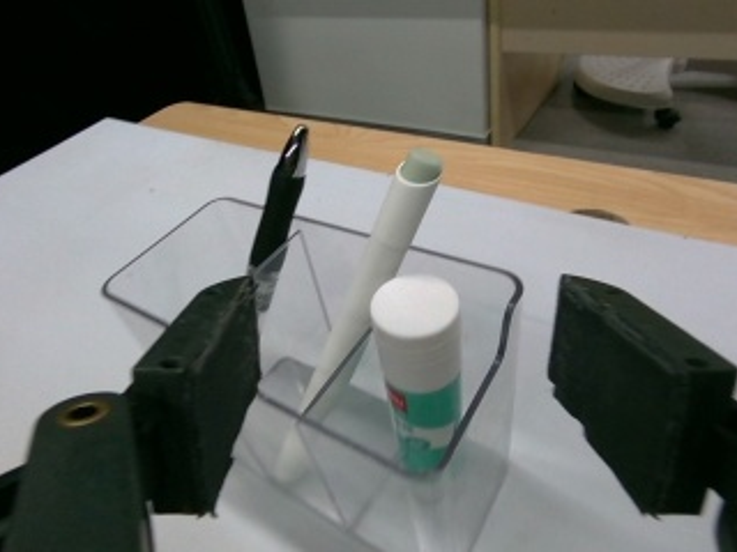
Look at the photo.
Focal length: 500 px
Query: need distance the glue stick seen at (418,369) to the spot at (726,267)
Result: approximately 22.5 cm
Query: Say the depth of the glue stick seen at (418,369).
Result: approximately 12.1 cm
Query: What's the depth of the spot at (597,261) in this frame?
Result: approximately 28.1 cm
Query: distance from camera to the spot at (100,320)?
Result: approximately 31.4 cm
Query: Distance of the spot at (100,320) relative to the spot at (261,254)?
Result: approximately 19.2 cm
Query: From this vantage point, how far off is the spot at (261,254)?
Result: approximately 18.0 cm
